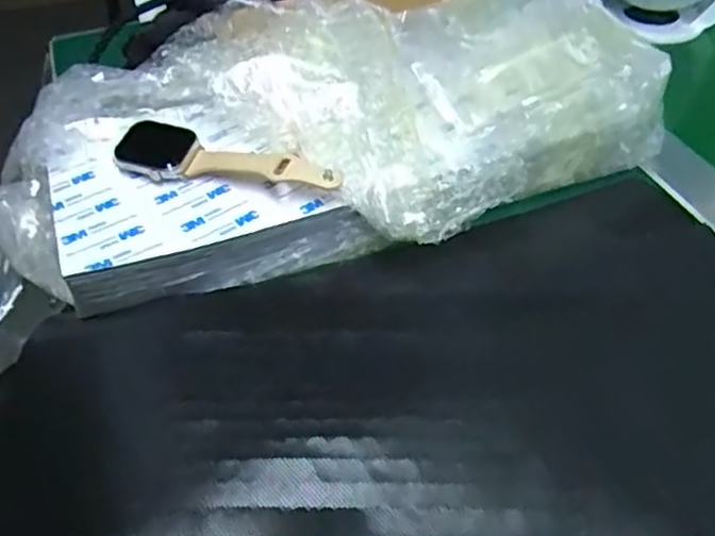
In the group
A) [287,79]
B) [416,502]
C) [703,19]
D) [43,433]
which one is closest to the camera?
[416,502]

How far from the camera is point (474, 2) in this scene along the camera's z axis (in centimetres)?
42.3

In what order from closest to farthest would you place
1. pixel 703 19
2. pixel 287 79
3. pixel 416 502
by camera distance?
pixel 416 502, pixel 287 79, pixel 703 19

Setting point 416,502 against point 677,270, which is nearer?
point 416,502

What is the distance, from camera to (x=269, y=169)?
33.9cm

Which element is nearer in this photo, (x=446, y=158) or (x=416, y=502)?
(x=416, y=502)

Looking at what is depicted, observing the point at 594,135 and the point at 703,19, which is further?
the point at 703,19

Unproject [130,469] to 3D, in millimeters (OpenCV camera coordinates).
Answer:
(-118, 104, 329)

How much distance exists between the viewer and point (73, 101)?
369mm

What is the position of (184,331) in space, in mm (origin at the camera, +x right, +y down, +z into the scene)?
(-93, 34, 340)

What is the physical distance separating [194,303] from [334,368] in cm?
8.6

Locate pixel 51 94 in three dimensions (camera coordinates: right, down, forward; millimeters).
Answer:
(-182, -103, 377)

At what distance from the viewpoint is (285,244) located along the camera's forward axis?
0.34 meters

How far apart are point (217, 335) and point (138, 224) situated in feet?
0.24

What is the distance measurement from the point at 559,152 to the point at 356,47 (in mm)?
130

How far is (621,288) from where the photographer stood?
34.8 cm

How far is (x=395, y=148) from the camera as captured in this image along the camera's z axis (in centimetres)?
33.7

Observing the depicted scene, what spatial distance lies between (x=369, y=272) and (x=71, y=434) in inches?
7.04

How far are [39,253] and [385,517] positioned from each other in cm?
23.1

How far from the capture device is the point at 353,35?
369mm

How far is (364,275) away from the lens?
14.09 inches

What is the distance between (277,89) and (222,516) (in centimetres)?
22.8

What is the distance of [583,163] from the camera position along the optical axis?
0.38m
